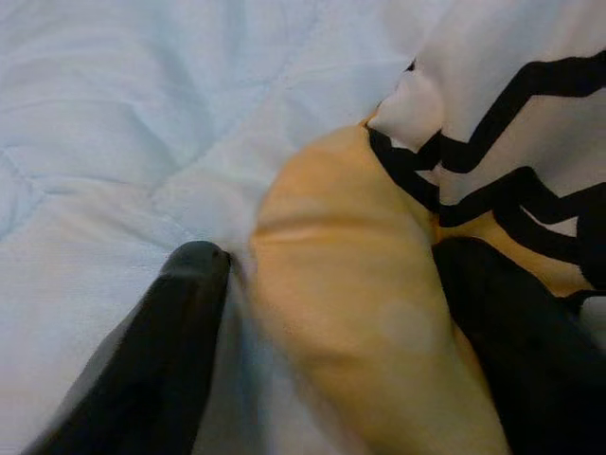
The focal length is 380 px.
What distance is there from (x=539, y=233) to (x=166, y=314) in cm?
7.9

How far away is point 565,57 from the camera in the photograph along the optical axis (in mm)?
70

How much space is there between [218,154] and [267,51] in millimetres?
38

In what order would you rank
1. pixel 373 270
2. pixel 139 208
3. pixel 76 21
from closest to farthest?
pixel 373 270, pixel 139 208, pixel 76 21

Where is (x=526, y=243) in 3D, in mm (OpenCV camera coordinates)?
(51, 4, 88)

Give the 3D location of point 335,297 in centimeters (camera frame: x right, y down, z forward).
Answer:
(0.6, 1.3, 6.8)

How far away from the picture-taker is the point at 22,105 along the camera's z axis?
118 mm

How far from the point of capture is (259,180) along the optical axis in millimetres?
102

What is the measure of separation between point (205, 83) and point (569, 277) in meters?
0.109

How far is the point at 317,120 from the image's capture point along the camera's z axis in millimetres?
111

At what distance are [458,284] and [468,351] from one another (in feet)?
0.046

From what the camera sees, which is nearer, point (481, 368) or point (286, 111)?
point (481, 368)

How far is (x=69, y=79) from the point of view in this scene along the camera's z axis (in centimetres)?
12.1

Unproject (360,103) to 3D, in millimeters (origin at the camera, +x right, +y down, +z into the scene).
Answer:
(17, -35, 112)

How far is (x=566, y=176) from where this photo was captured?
3.06 inches

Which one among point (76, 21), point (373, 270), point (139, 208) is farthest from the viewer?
point (76, 21)

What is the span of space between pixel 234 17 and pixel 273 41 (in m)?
0.016

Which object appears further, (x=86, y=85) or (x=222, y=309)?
(x=86, y=85)

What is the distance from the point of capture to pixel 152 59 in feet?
0.400

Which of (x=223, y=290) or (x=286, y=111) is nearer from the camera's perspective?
(x=223, y=290)

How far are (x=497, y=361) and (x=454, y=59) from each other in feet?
0.191

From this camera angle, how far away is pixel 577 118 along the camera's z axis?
0.072m

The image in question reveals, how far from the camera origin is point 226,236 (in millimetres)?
98
